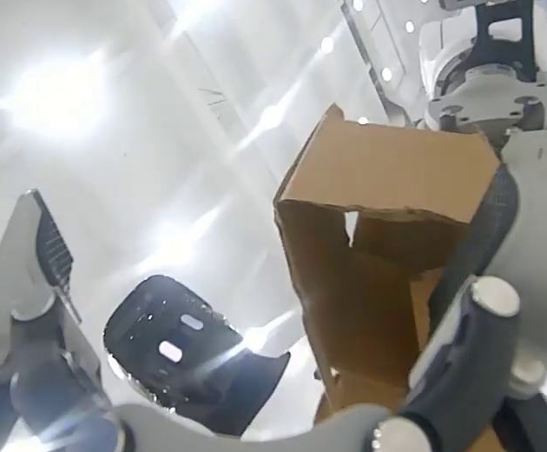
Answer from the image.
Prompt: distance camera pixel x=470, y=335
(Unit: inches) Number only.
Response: 3

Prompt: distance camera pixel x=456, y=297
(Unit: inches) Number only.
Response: 3

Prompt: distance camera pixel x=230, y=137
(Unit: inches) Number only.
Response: 195

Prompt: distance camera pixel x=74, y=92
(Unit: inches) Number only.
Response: 148

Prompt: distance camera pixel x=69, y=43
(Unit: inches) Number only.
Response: 145

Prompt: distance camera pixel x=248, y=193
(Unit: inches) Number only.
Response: 201

